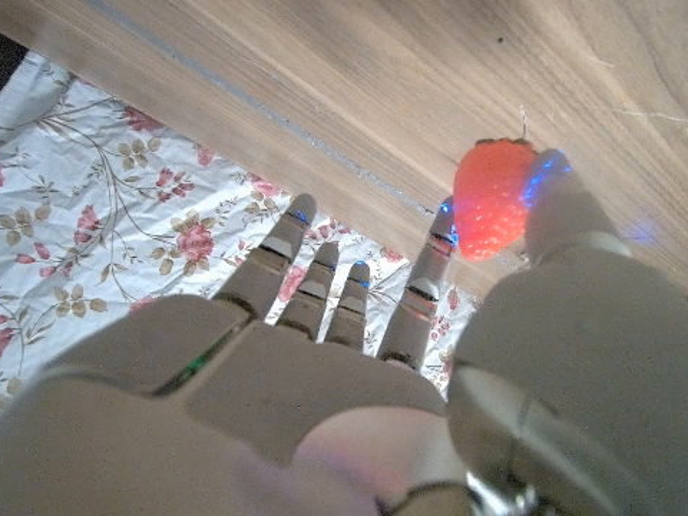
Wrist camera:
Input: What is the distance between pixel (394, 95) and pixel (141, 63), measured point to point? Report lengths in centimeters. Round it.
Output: about 31cm
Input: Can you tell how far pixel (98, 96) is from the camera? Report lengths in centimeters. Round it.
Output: about 55cm
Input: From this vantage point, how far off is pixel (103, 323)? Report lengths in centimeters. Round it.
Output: about 53cm
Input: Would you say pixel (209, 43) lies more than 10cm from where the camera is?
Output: yes
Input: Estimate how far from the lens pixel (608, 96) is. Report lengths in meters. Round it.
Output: about 0.16m
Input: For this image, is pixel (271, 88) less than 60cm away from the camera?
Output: yes
